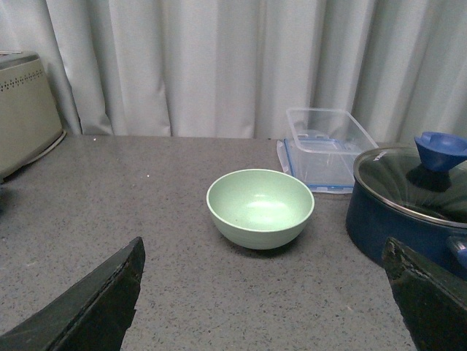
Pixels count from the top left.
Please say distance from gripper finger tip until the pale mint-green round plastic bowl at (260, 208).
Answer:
33.7cm
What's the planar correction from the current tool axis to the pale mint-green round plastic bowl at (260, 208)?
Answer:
right: 3.0cm, then down: 18.5cm
